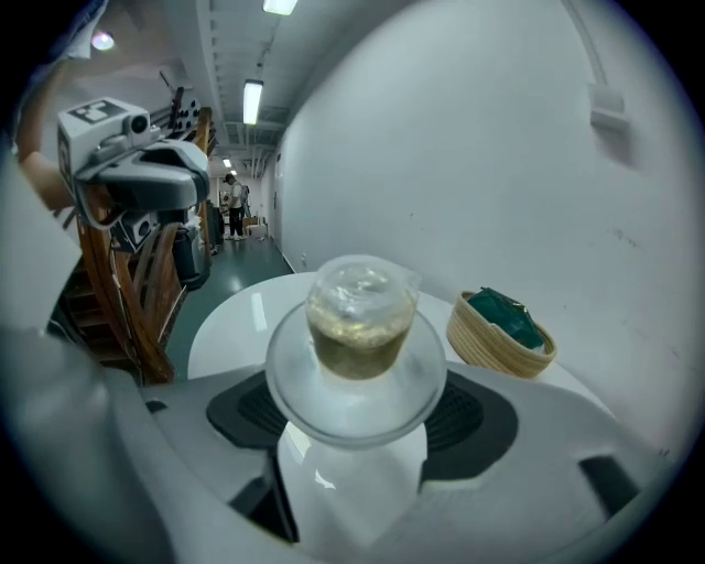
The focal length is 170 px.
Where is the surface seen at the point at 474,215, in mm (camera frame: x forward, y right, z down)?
(390, 336, -176)

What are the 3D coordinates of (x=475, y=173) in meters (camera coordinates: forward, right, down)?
(0.358, 0.339, -0.293)

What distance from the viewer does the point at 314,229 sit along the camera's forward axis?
1.410 meters

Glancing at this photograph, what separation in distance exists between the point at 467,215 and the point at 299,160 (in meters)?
1.992

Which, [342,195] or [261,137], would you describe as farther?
[261,137]

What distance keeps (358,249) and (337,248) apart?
0.244 m

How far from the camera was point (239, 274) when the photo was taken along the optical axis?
7.036 ft

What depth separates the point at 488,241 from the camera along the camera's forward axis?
0.370 meters

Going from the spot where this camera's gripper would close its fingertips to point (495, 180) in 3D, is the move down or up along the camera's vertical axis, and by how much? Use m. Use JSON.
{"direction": "up", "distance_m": 0.310}

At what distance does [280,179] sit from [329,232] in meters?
2.404

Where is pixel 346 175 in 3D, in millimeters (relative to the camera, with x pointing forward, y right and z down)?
(900, -47, -613)

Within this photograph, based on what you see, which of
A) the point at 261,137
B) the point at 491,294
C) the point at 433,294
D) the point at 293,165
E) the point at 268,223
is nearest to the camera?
the point at 491,294

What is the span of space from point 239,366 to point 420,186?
0.689 m

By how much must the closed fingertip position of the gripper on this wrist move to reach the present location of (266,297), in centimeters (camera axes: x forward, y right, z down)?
(28.4, -21.7, -0.2)

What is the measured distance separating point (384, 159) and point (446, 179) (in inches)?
12.83

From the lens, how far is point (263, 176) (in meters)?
3.877

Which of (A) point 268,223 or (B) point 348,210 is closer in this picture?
(B) point 348,210

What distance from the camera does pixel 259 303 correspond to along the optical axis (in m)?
0.365

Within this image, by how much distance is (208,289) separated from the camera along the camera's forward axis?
1.699 m

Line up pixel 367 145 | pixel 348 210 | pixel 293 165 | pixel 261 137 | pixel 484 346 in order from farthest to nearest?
pixel 261 137 → pixel 293 165 → pixel 348 210 → pixel 367 145 → pixel 484 346

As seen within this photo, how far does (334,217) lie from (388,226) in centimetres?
52.3

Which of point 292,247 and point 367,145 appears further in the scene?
point 292,247

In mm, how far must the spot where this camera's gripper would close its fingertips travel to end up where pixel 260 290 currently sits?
402

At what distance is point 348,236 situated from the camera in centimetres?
95.6

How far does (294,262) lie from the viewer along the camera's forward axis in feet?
6.968

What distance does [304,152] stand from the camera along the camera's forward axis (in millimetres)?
1490

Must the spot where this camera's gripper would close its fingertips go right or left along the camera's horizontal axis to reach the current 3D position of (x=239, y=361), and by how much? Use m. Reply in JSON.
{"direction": "left", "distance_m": 0.176}
